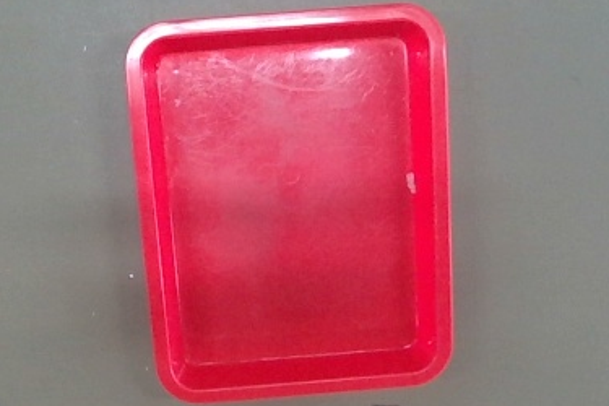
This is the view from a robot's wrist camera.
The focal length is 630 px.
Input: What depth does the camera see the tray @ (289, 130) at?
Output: Around 551mm
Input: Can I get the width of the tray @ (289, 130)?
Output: Around 263mm
